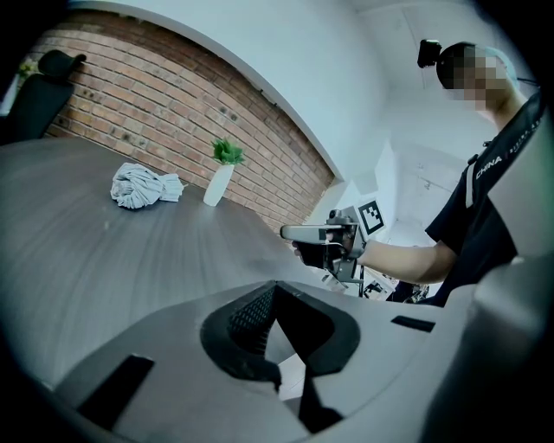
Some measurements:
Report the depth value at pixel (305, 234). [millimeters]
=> 216
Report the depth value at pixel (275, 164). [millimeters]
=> 876
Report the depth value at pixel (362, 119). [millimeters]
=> 924
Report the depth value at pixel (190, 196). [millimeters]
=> 492
